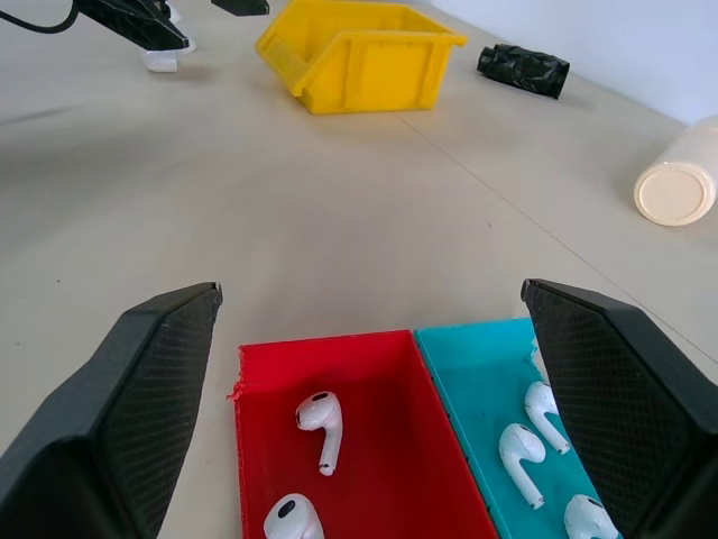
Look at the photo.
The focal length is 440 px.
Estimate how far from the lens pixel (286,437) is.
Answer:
Pixel (286,437) sits about 7.4 in away.
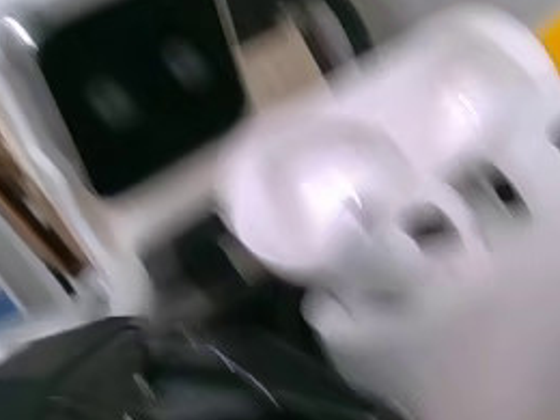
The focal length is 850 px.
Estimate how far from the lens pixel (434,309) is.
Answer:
Pixel (434,309) sits about 3.9 in away.
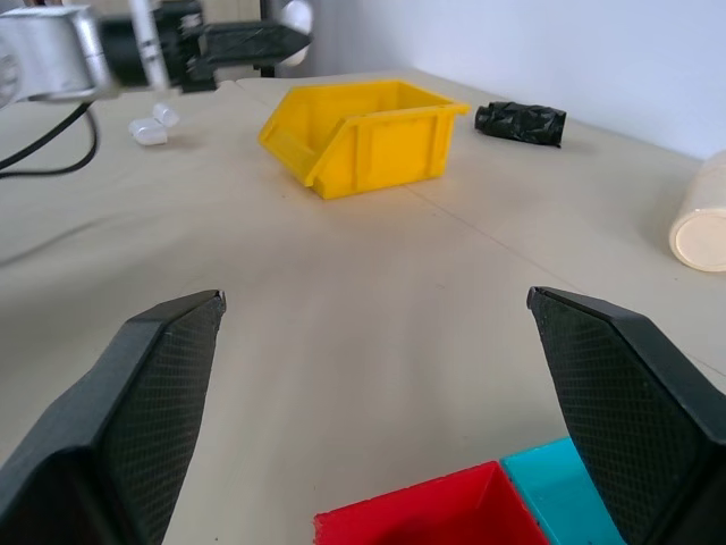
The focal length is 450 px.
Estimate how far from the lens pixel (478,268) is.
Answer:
Pixel (478,268) sits about 14.0 in away.
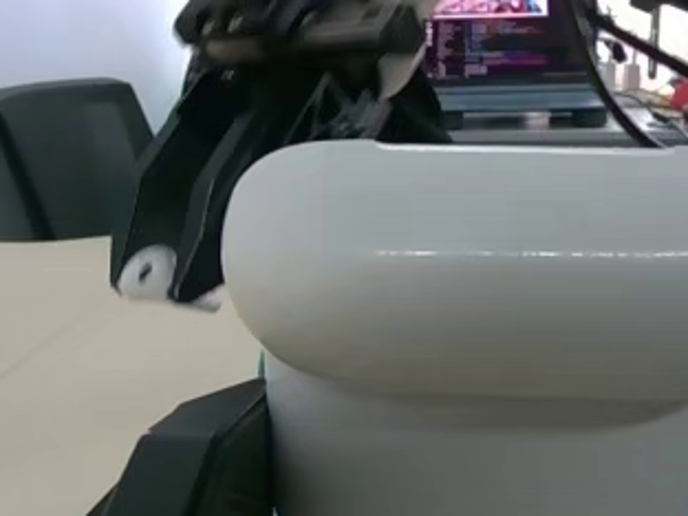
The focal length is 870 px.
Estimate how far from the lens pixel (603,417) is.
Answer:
Pixel (603,417) sits about 3.2 in away.
